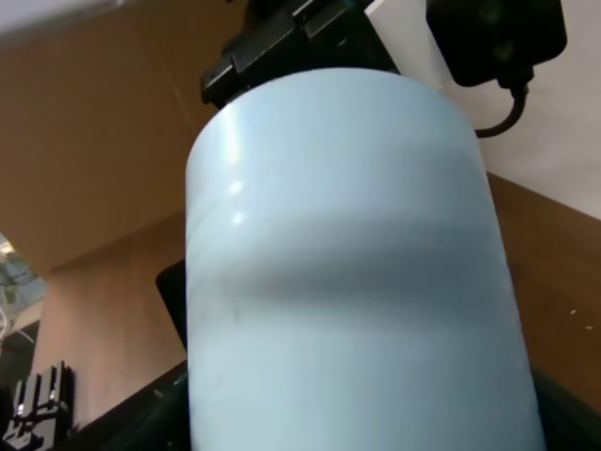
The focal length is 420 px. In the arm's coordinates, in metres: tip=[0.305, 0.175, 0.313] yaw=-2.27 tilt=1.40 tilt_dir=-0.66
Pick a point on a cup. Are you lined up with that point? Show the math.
Cup: pixel (354, 280)
Spot straight below the gripper: (348, 381)
Offset right in the picture ≈ 0.009 m
Offset up in the picture ≈ -0.006 m (measured in the arm's xy plane; from this camera angle, the point appears above the landing spot)
Picture right, in the arm's axes = (cos(yaw), sin(yaw)) = (cos(-2.27), sin(-2.27)) = (-0.644, -0.765)
Picture up, in the arm's axes = (-sin(yaw), cos(yaw)) = (0.765, -0.644)
Move = offset right * picture right + offset up * picture up = 0.009 * (-0.644, -0.765) + (-0.006) * (0.765, -0.644) = (-0.010, -0.003) m
Goal = tip + move = (0.305, 0.175) + (-0.010, -0.003) = (0.295, 0.172) m
Length of the move = sqrt((-0.010)^2 + (-0.003)^2) = 0.010 m
Lined up (within 0.02 m)? 0.010 < 0.02, so yes
